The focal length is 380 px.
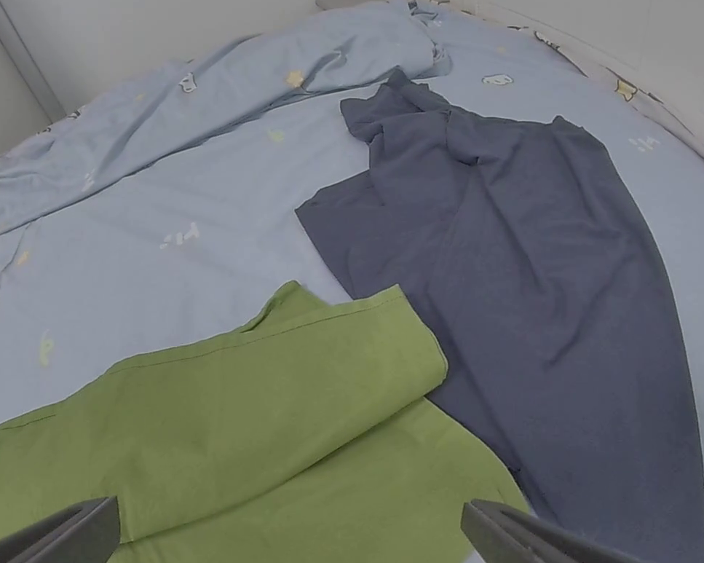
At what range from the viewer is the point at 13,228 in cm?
51.3

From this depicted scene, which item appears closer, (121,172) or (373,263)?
(373,263)

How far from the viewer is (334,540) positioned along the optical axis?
18.8 centimetres

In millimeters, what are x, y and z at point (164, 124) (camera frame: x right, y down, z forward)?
(-298, -267, 554)

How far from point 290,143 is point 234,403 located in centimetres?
39.4

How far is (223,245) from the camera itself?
38.6 cm

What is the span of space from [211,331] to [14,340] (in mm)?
277

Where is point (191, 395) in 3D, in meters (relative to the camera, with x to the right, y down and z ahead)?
(-0.108, 0.077, 0.233)

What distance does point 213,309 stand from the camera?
32.8 cm

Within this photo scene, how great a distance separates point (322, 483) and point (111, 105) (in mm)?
790

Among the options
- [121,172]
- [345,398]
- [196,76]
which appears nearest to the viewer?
[345,398]

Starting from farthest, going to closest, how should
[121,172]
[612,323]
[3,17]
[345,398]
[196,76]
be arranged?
[3,17] → [196,76] → [121,172] → [612,323] → [345,398]

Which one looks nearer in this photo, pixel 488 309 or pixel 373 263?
pixel 488 309

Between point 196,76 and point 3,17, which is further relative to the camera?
point 3,17

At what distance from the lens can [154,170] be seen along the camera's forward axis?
0.529 metres

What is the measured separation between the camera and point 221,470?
0.640 ft

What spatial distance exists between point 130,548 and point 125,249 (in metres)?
0.342

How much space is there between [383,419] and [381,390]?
0.019 meters

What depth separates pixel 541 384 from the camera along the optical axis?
0.786 feet

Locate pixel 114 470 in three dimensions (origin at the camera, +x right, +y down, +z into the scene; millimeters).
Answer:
(-142, 114, 183)

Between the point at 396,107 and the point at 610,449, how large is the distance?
46.6 centimetres

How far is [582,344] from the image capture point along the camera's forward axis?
0.848 ft

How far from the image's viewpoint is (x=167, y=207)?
1.483 feet
